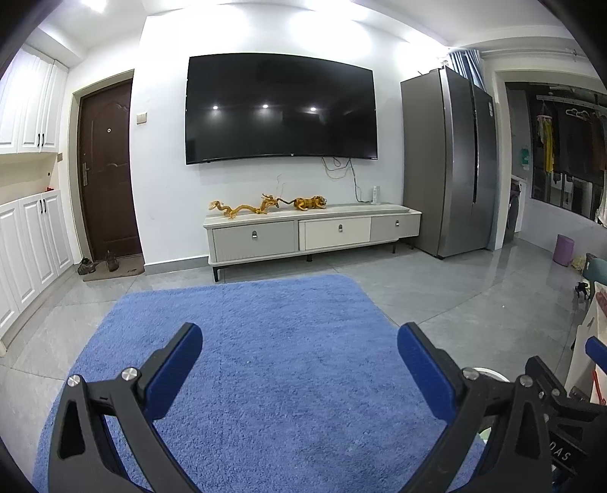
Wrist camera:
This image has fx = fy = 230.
depth reading for the blue rug seen at x=266, y=341 (centimetres) ... 35
depth reading for the grey floor seen at x=455, y=288 (centimetres) ... 134
depth reading for the surface at x=374, y=131 (centimetres) ... 174
